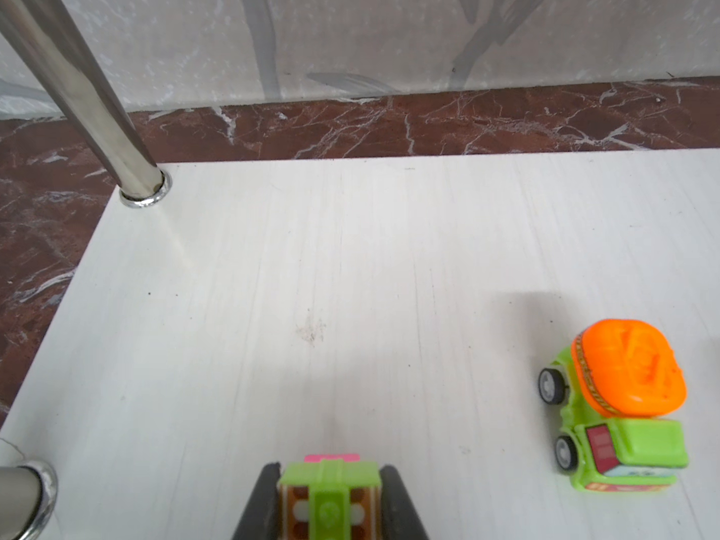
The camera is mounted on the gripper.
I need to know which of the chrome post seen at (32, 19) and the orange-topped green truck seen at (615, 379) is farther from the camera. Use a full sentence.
Checking the chrome post seen at (32, 19) against the orange-topped green truck seen at (615, 379), the farther from the camera turns out to be the chrome post.
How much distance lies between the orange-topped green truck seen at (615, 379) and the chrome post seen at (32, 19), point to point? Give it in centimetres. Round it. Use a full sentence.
The distance separating the orange-topped green truck seen at (615, 379) and the chrome post seen at (32, 19) is roughly 26 cm.
